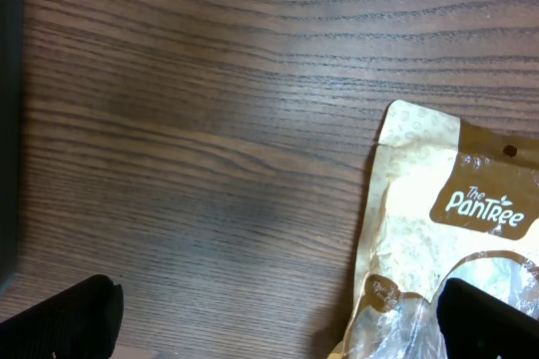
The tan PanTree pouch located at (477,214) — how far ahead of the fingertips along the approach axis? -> Something like 96mm.
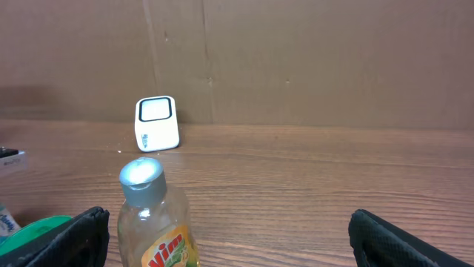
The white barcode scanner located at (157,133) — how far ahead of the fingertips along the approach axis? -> Something like 391mm.
